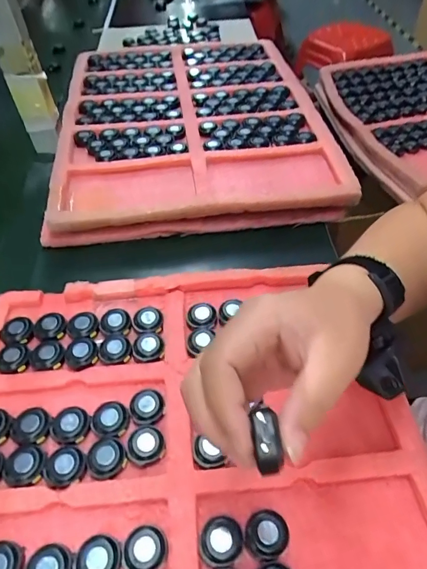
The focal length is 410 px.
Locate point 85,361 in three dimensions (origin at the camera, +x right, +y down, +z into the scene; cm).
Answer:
(-11.6, 7.0, 36.9)

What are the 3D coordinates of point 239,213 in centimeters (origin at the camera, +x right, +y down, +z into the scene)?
(3.2, -8.7, 49.6)

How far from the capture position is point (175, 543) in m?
0.28

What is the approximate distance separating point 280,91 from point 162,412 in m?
0.56

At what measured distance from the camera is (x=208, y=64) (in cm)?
75.7

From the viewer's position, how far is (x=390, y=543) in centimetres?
28.2

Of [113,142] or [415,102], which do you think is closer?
[113,142]

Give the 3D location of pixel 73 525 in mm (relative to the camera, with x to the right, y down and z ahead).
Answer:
(-99, 172, 289)

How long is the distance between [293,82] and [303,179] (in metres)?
0.27

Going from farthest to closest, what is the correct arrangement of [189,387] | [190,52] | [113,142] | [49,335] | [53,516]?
[190,52]
[113,142]
[49,335]
[53,516]
[189,387]

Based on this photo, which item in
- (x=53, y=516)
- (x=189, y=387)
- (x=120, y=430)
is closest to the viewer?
(x=189, y=387)

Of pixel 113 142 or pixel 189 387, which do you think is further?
pixel 113 142

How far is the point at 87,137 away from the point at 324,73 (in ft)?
2.07

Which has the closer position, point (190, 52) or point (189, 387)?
point (189, 387)

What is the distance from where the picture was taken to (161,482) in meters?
0.30

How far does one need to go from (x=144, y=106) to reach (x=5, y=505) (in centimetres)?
57.3

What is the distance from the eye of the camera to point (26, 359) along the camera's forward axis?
37.2 centimetres

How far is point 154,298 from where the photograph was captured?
42.7 centimetres

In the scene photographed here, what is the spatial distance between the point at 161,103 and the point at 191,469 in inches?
22.20

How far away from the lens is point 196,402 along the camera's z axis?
20.1cm

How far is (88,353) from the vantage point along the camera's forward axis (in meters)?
0.37

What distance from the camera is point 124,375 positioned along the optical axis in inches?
14.34

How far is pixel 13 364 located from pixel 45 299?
0.08 meters
